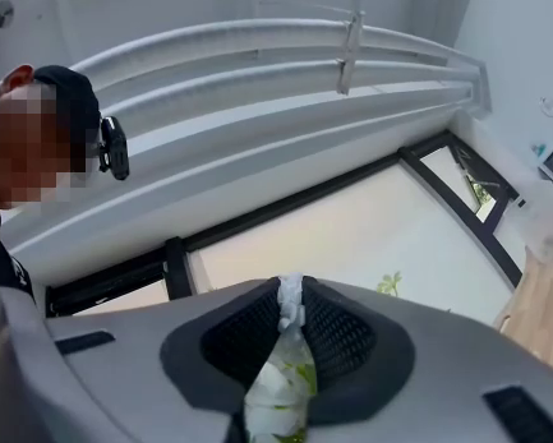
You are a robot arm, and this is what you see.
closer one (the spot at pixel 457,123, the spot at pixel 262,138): spot at pixel 262,138
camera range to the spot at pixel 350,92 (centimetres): 94.0
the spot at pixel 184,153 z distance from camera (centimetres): 81.5
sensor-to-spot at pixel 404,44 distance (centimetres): 67.4
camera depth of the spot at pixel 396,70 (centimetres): 82.5
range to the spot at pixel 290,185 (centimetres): 99.0
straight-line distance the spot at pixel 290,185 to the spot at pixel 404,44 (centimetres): 110.5
